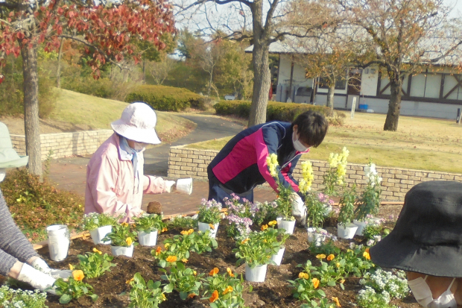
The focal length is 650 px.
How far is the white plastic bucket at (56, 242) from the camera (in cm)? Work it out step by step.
Edge pixels: (55, 224), (61, 261)
Real size ≈ 21.7 cm
Apparent size = √((61 − 55)² + (261 − 224)²) = 37 px
Depth = focal length × real size / apparent size = 650 × 21.7 / 37 = 381.2 cm
